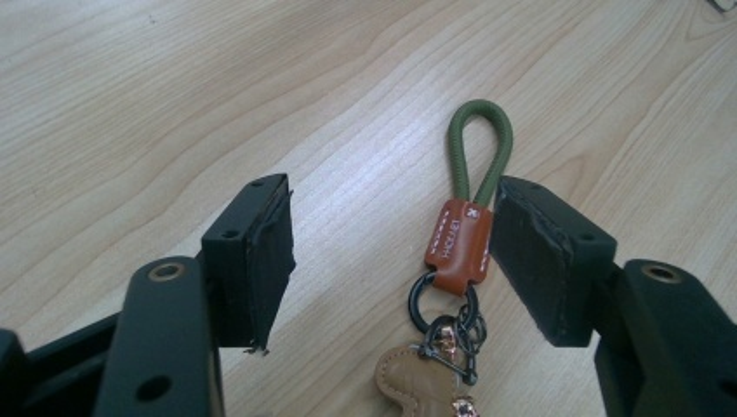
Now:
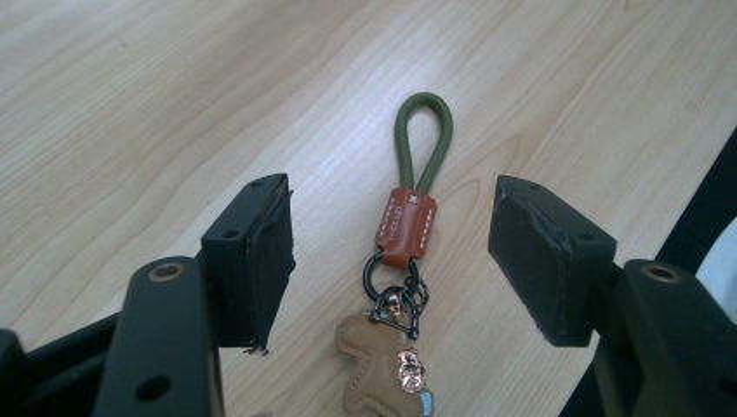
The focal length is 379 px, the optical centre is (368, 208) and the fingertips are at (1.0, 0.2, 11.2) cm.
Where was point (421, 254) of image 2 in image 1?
[481, 278]
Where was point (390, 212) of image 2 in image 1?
[443, 227]
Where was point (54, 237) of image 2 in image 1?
[37, 221]
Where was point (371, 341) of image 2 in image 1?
[420, 383]
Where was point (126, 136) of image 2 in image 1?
[141, 115]
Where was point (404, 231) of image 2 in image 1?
[461, 249]
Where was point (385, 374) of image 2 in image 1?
out of view
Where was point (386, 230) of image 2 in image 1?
[440, 247]
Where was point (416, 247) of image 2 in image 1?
[475, 270]
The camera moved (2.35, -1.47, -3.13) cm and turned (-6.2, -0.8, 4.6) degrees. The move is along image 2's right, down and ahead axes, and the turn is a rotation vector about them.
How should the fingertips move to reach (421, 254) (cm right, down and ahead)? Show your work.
In image 1: (481, 278)
Lens distortion: small
Corrected for the turn = (481, 278) rotated by (6.2, 0.8, -4.6) degrees = (489, 227)
Parallax in x = 489 - 421 = 68 px
Pixels from centre = 489 - 368 = 121 px
Depth = (focal length * move right - pixels from centre * move ahead) / parallax = (379 * 2.35 - 121 * (-3.13)) / 68 = (890.65 - (-378.73)) / 68 = 1269.38 / 68 = 18.7 cm
Right of the camera = (x - centre x) * depth / focal length = (421 - 368) * 18.7 / 379 = 2.6 cm
Down from the camera = (y - centre y) * depth / focal length = (254 - 208) * 18.7 / 379 = 2.3 cm
Offset = (right, down, depth) - fingertips = (2.6, 2.3, 18.7) - (1.0, 0.2, 11.2) = (1.6, 2.1, 7.5) cm
Is that point where the fingertips would close? no
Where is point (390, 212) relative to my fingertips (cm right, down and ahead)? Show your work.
In image 1: (443, 227)
Lens distortion: small
Corrected for the turn = (443, 227) rotated by (6.2, 0.8, -4.6) degrees = (448, 180)
Parallax in x = 448 - 390 = 58 px
Pixels from centre = 448 - 368 = 80 px
Depth = (focal length * move right - pixels from centre * move ahead) / parallax = (379 * 2.35 - 80 * (-3.13)) / 58 = (890.65 - (-250.4)) / 58 = 1141.05 / 58 = 19.7 cm
Right of the camera = (x - centre x) * depth / focal length = (390 - 368) * 19.7 / 379 = 1.1 cm
Down from the camera = (y - centre y) * depth / focal length = (212 - 208) * 19.7 / 379 = 0.2 cm
Offset = (right, down, depth) - fingertips = (1.1, 0.2, 19.7) - (1.0, 0.2, 11.2) = (0.1, 0.0, 8.5) cm
Is that point where the fingertips would close? no
